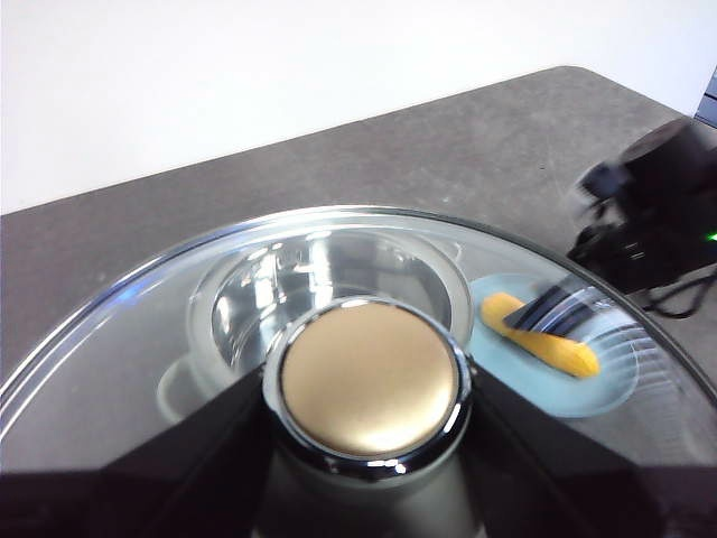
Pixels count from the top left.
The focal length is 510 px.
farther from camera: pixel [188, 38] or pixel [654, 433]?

pixel [188, 38]

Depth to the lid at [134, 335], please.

6.8 in

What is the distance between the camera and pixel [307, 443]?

3.4 in

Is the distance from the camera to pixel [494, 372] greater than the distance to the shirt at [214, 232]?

I can't find the shirt in this picture.

